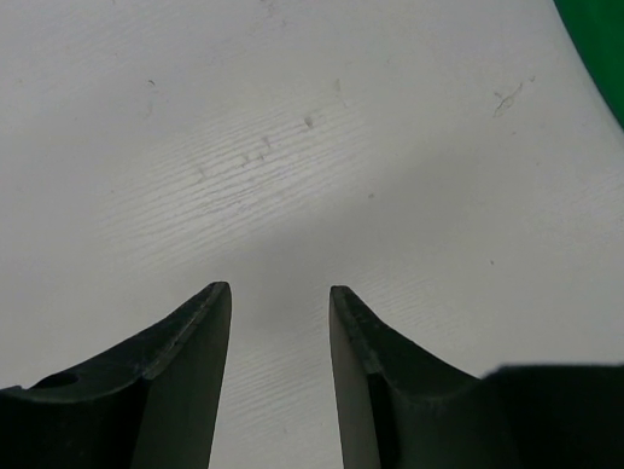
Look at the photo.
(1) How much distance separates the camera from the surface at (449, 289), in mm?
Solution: Somewhere near 318 millimetres.
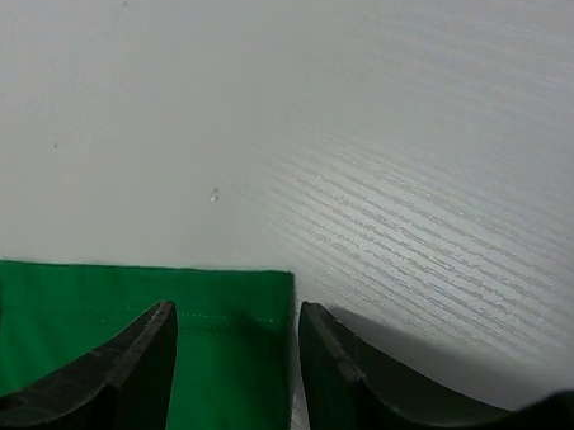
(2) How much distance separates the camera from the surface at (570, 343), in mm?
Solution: Somewhere near 120 millimetres.
